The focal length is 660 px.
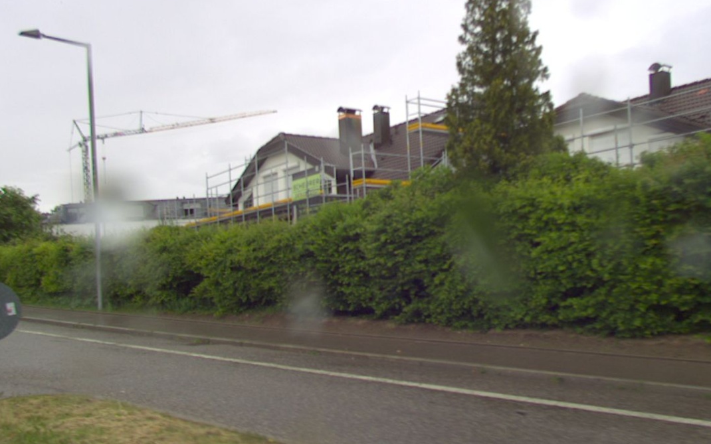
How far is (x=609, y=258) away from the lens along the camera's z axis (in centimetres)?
1017

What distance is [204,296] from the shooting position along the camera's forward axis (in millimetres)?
17679

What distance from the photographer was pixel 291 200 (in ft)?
96.2

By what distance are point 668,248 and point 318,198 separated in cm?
1478

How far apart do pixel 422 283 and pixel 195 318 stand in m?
6.84

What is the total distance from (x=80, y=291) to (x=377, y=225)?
13.3 meters

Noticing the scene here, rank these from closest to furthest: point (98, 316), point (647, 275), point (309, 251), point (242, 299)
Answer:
point (647, 275) < point (309, 251) < point (242, 299) < point (98, 316)

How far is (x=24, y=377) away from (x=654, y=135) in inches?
672

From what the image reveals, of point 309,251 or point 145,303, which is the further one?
point 145,303

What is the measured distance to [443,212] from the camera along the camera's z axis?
1269cm

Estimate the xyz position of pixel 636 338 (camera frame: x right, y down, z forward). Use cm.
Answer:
(423, 171, 979)

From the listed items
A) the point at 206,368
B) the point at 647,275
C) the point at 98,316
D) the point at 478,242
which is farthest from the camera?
the point at 98,316

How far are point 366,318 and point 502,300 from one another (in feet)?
15.2

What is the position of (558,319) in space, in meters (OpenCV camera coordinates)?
(3.41, 1.59, 10.97)

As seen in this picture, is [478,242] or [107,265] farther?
[107,265]

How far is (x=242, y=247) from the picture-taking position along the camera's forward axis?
53.8ft

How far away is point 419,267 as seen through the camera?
1261cm

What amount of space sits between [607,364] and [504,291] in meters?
2.15

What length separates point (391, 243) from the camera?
1304cm

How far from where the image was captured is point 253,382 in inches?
620

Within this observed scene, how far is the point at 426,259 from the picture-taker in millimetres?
12435

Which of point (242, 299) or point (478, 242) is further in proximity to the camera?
point (242, 299)

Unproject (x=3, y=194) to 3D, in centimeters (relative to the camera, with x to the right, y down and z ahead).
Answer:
(-2003, -145, 3841)
